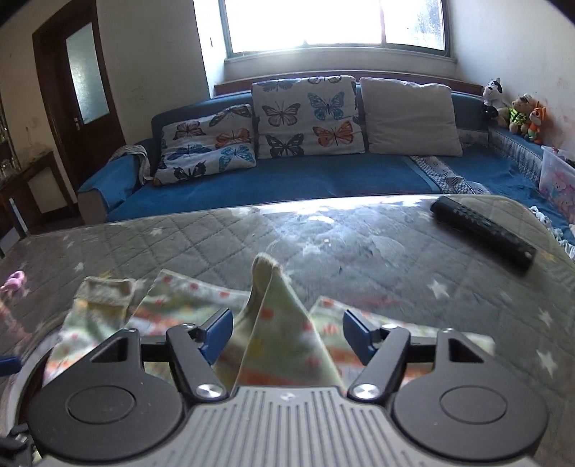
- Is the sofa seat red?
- No, the sofa seat is blue.
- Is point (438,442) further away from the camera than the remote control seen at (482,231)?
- No
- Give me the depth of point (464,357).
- Approx. 6.7 cm
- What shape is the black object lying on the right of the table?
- It is long and narrow with rounded ends.
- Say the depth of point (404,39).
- Approx. 171.3 cm
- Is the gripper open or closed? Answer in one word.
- Open
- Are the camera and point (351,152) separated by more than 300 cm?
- No
